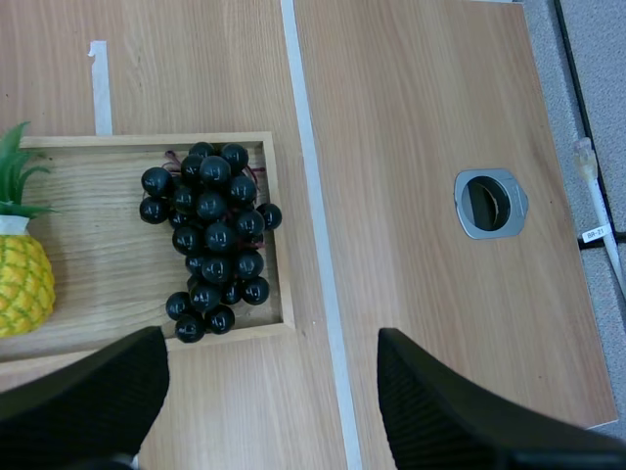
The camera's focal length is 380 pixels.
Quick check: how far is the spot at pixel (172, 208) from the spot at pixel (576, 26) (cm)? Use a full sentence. From the spot at pixel (172, 208) to the spot at pixel (576, 26) it is 40.8 centimetres.
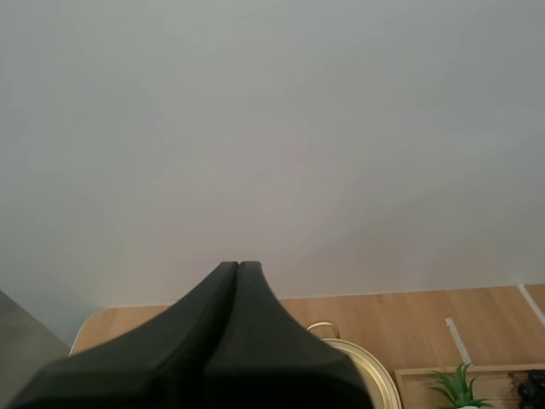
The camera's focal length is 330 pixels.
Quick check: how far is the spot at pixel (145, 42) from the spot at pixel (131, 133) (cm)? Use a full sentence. From the spot at pixel (145, 42) to the spot at pixel (131, 133) it is 10.6 centimetres.
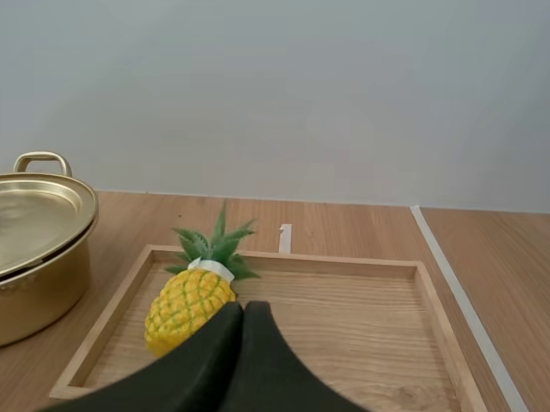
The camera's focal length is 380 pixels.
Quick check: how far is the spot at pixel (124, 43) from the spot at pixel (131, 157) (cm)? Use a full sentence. From the spot at pixel (124, 43) to the spot at pixel (131, 157) it is 13.4 centimetres.
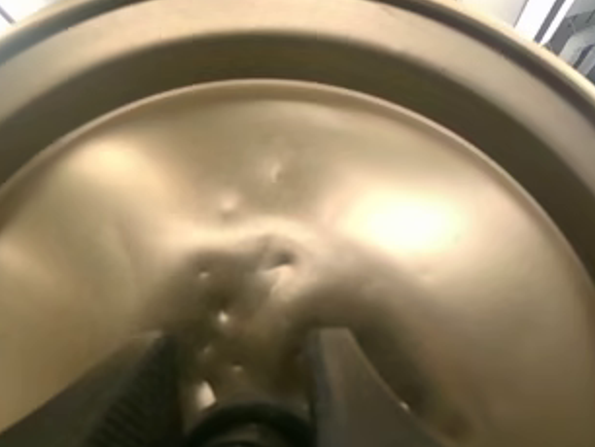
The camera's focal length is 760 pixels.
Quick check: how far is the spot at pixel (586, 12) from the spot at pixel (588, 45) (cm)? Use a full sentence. From the spot at pixel (586, 12) to the spot at pixel (588, 45) it is 21.6 centimetres.
